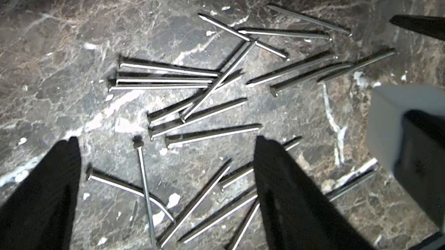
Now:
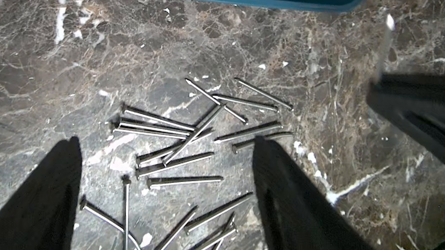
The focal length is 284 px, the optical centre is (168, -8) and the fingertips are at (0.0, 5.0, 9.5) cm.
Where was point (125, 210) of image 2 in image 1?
[142, 173]
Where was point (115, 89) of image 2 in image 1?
[105, 40]
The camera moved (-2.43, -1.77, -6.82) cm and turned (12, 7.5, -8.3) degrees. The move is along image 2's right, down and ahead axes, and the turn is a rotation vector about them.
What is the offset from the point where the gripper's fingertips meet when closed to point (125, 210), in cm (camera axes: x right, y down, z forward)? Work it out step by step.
In image 1: (142, 173)
Lens distortion: small
With the camera's turn undone = (142, 173) rotated by (-12, -7.5, 8.3) degrees = (59, 268)
Shift in x = 59 − 125 = -66 px
Pixels from centre = 59 − 168 = -109 px
Depth = (focal length × move right − pixels from centre × move ahead) ÷ shift = (284 × (-2.43) − (-109) × (-6.82)) ÷ (-66) = (-690.12 − 743.38) ÷ (-66) = -1433.5 ÷ (-66) = 21.7 cm
Right of the camera ≈ -3.3 cm
Down from the camera ≈ 15.6 cm
Offset = (right, down, depth) − fingertips = (-3.3, 15.6, 21.7) − (0.0, 5.0, 9.5) = (-3.3, 10.6, 12.2) cm
Between the fingers? no
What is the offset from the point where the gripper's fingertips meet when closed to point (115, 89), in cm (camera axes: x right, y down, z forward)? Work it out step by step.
In image 1: (105, 40)
Lens distortion: small
With the camera's turn undone = (105, 40) rotated by (-12, -7.5, 8.3) degrees = (48, 94)
Shift in x = 48 − 115 = -67 px
Pixels from centre = 48 − 168 = -120 px
Depth = (focal length × move right − pixels from centre × move ahead) ÷ shift = (284 × (-2.43) − (-120) × (-6.82)) ÷ (-67) = (-690.12 − 818.4) ÷ (-67) = -1508.52 ÷ (-67) = 22.5 cm
Right of the camera ≈ -4.2 cm
Down from the camera ≈ 7.2 cm
Offset = (right, down, depth) − fingertips = (-4.2, 7.2, 22.5) − (0.0, 5.0, 9.5) = (-4.2, 2.2, 13.0) cm
Between the fingers? no
